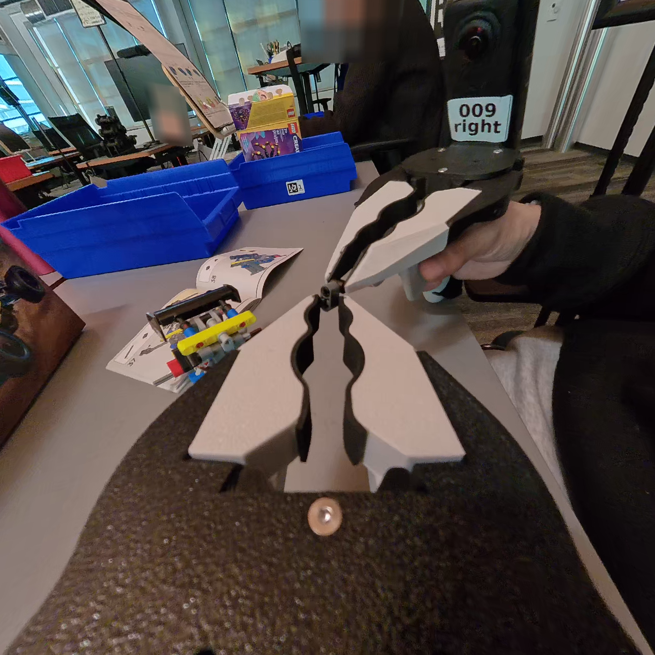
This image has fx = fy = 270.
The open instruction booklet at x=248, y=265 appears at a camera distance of 34.9 centimeters.
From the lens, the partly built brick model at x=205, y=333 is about 18.7 centimeters away.
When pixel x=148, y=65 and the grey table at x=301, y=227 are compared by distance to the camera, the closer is the grey table at x=301, y=227.
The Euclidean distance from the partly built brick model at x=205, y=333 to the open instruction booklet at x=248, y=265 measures 18.2 centimeters.
